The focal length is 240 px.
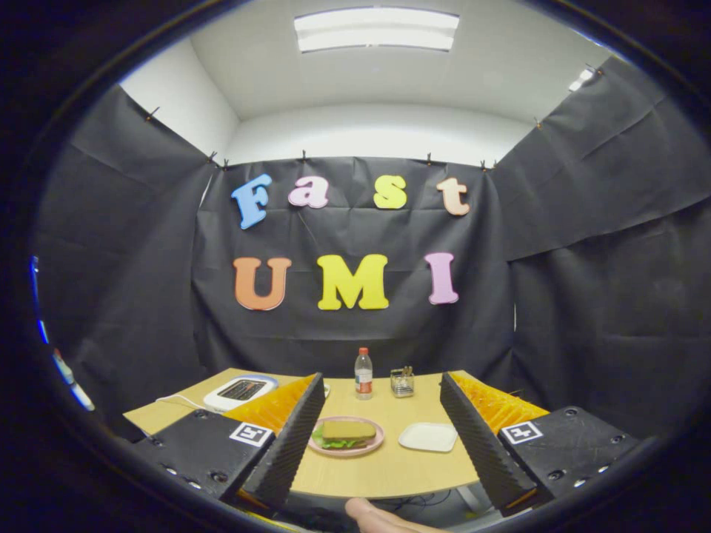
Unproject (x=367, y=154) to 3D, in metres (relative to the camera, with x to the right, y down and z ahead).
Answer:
(0.055, -0.845, 1.405)

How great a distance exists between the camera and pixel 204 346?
105.6 cm

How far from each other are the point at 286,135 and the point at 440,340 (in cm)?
203.1

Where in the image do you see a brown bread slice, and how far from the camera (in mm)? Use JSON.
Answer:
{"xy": [346, 429], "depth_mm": 433}

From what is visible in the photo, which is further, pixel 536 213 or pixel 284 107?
pixel 284 107

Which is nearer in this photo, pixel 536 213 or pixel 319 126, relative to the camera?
pixel 536 213

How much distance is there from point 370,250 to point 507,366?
1.056 m

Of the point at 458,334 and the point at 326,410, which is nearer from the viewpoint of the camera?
the point at 326,410

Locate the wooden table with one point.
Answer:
[383, 467]

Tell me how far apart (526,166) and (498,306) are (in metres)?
0.902

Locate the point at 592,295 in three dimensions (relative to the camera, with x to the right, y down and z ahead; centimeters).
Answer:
(89.5, 12.5, 55.5)

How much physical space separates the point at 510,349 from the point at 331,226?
4.076ft

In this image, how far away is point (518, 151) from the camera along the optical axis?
95.7 cm

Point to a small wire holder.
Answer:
(402, 383)

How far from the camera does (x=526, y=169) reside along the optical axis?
0.916 meters

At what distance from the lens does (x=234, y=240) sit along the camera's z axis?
1.231 m

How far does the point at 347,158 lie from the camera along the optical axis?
52.78 inches

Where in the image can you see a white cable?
(176,400)

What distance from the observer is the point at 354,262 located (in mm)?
1227

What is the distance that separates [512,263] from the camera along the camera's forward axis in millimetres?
1102

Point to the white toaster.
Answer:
(241,391)

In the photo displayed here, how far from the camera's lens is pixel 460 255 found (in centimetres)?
118.2

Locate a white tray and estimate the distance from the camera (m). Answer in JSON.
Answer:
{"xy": [429, 437], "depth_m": 0.436}
